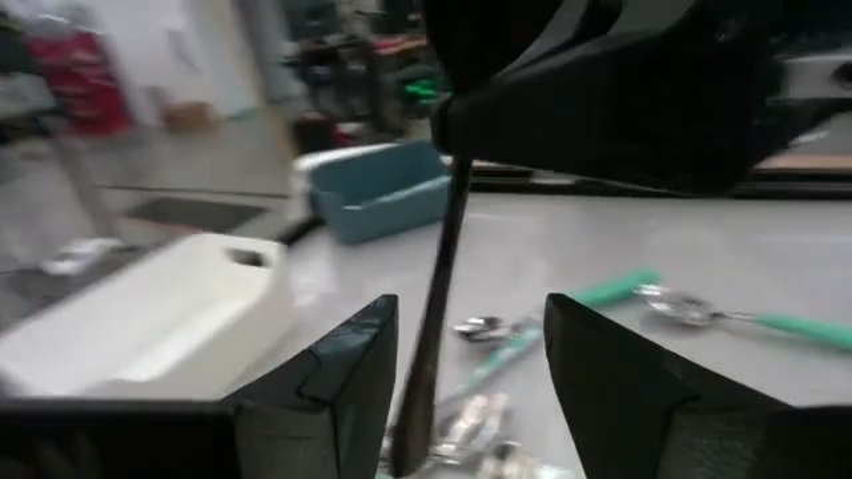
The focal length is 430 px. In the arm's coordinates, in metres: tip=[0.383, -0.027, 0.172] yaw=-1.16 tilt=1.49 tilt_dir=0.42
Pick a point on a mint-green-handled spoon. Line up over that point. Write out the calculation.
Mint-green-handled spoon: pixel (675, 305)
Spot straight below the gripper: below the picture
Error right in the picture ≈ 0.169 m
Error up in the picture ≈ 0.201 m
Picture right, in the arm's axes = (cos(yaw), sin(yaw)) = (cos(-1.16), sin(-1.16)) = (0.399, -0.917)
Picture up, in the arm's axes = (-sin(yaw), cos(yaw)) = (0.917, 0.399)
Move = error right * picture right + error up * picture up = 0.169 * (0.399, -0.917) + 0.201 * (0.917, 0.399) = (0.252, -0.075) m
New position = tip + move = (0.383, -0.027) + (0.252, -0.075) = (0.635, -0.102) m
Length of the move = sqrt(0.252^2 + (-0.075)^2) = 0.263 m
Lined up before moving (within 0.02 m)? 0.263 >= 0.02, so no
